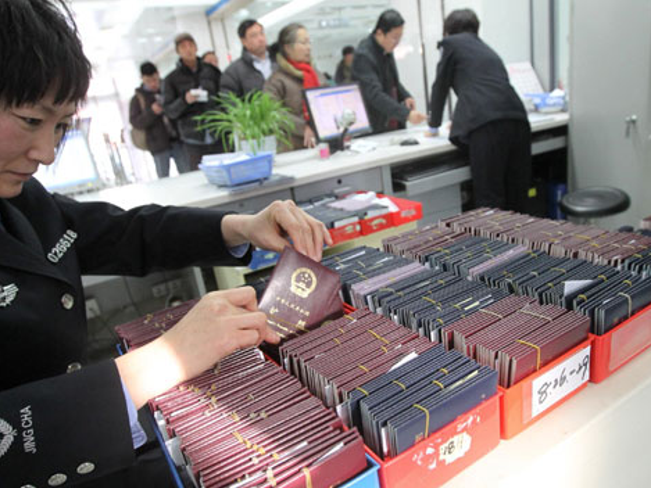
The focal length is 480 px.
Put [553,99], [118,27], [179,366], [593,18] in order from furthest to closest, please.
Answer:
1. [118,27]
2. [553,99]
3. [593,18]
4. [179,366]

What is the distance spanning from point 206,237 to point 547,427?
2.67 feet

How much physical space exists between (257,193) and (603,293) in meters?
1.80

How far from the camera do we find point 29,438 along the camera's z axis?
602 mm

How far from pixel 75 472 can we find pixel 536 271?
87 cm

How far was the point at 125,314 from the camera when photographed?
336 cm

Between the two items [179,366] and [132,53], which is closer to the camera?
[179,366]

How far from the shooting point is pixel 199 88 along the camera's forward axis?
4.52 meters

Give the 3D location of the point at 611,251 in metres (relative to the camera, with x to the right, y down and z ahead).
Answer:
(0.62, 0.02, 1.02)

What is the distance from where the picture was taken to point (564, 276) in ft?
3.09

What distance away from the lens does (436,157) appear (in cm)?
317

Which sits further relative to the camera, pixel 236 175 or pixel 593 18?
pixel 593 18

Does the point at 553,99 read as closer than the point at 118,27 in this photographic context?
Yes

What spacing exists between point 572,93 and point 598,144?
1.30 feet

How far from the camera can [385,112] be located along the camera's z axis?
3570 millimetres

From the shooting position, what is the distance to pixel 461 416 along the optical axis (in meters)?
0.68

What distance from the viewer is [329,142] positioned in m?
3.11

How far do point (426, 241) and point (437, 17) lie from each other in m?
4.21

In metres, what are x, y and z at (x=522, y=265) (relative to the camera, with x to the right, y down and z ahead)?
(0.43, 0.05, 1.02)

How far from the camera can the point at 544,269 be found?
3.23ft

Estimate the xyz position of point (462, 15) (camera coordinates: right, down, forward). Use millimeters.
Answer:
(846, -1403, 2903)

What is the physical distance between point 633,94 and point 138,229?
2.96m

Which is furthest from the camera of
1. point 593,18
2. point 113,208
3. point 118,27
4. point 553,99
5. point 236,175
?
point 118,27
